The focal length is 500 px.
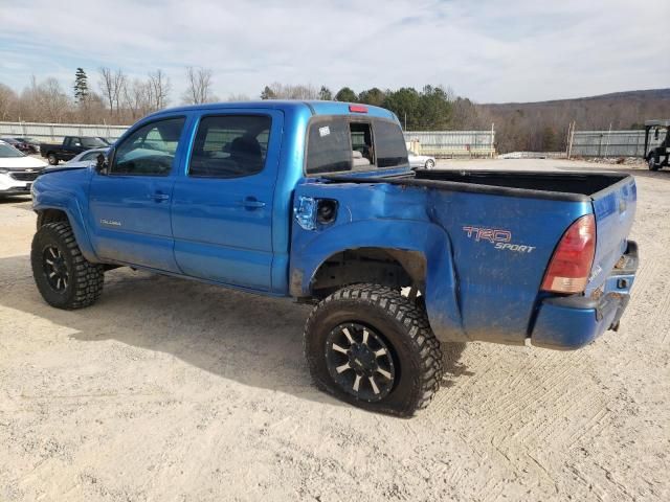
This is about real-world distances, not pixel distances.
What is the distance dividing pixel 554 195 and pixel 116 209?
3.63 m

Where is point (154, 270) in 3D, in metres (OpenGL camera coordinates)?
(-1.61, -0.17, -4.43)

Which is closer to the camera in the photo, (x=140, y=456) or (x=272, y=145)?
(x=140, y=456)

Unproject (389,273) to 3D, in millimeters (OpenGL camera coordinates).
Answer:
(395, -162, -3564)

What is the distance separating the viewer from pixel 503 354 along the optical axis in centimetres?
405

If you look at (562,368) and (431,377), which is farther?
(562,368)

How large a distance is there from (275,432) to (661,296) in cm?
453

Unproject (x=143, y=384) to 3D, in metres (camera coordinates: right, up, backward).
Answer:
(-1.37, -0.96, -3.55)

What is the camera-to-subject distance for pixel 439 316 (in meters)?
2.87

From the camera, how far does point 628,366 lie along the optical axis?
3.77 m

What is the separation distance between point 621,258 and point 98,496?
3.58 meters

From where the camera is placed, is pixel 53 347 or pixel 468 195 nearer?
pixel 468 195

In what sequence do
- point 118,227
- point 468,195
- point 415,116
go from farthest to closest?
point 415,116, point 118,227, point 468,195

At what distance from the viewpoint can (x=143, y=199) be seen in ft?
13.8

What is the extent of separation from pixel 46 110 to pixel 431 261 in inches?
3055

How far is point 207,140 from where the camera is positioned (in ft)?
12.8

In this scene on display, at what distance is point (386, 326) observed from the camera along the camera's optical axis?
9.89 feet

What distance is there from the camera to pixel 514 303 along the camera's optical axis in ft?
8.74

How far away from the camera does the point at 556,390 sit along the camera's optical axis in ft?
11.3

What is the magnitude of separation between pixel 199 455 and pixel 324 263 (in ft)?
4.64

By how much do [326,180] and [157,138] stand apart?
172 cm

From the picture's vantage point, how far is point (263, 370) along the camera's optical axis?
3.79 meters

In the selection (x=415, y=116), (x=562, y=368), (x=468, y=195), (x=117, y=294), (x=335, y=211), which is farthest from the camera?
(x=415, y=116)
